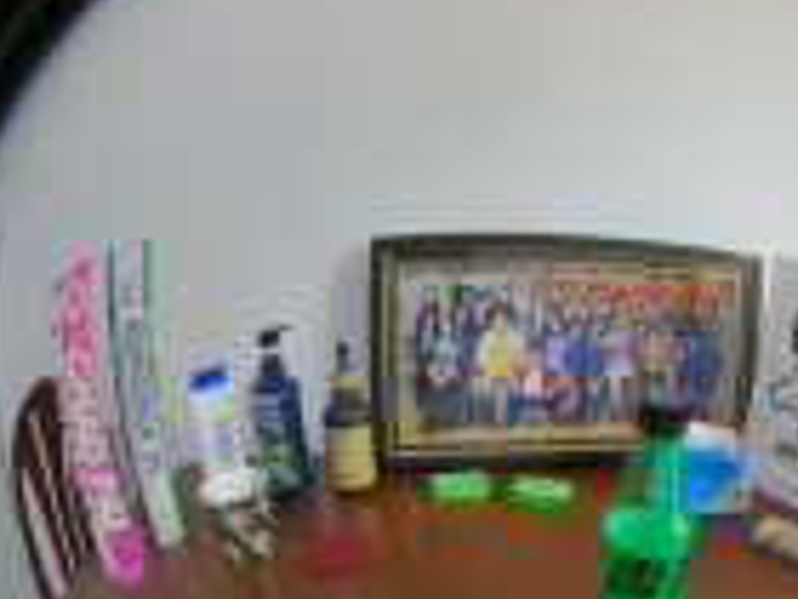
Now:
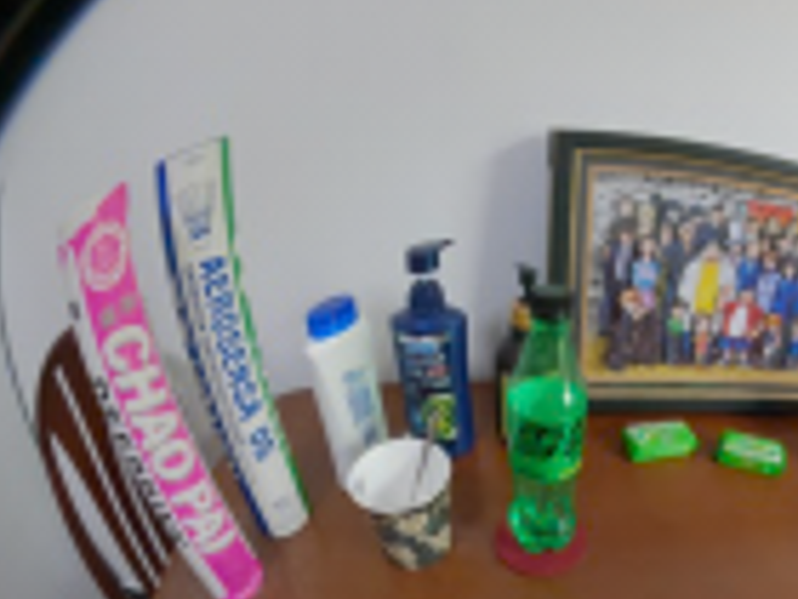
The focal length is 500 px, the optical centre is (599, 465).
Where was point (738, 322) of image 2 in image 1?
[532, 382]
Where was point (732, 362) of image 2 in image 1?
[533, 420]
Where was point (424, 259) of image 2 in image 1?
[269, 338]
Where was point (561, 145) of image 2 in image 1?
[374, 250]
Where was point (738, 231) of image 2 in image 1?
[525, 303]
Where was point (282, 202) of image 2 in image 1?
[196, 302]
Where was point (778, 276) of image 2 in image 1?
[565, 338]
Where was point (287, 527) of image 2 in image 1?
[169, 538]
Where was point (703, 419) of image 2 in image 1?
[506, 470]
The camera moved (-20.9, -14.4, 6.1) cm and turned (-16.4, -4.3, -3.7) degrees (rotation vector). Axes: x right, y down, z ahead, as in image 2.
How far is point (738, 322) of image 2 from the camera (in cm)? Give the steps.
In image 1: (532, 382)
Lens distortion: too large to triangulate
Estimated depth ≈ 61.1 cm
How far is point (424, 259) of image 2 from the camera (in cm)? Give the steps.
In image 1: (269, 338)
Lens distortion: too large to triangulate
Estimated depth ≈ 41.7 cm
